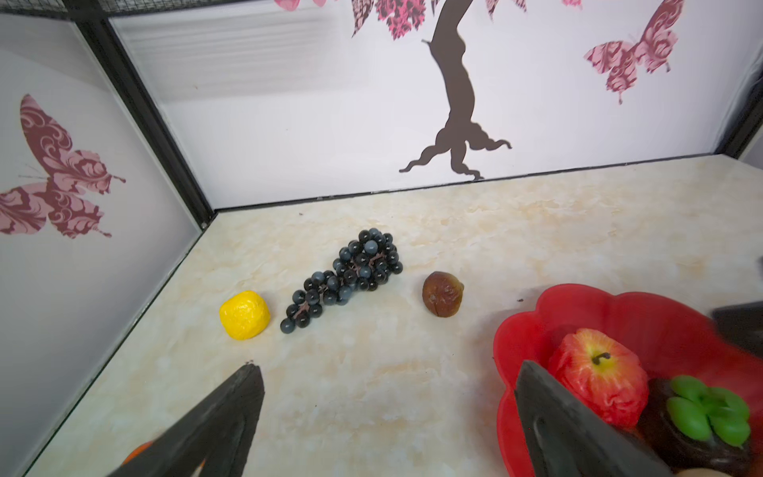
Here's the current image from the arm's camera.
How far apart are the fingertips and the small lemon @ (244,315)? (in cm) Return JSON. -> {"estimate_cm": 27.9}
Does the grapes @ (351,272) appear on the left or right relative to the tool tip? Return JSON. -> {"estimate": "left"}
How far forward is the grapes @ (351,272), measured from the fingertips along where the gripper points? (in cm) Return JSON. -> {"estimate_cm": 22.5}
